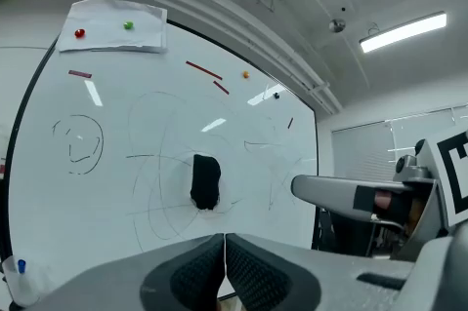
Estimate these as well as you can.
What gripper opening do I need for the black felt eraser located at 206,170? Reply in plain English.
Maybe 64 millimeters.
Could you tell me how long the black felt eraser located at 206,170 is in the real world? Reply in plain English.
131 millimeters, roughly.
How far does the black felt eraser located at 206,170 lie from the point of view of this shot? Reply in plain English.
The depth is 360 millimeters.
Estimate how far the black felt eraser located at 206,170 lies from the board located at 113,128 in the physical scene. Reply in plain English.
Best guess: 241 millimeters.
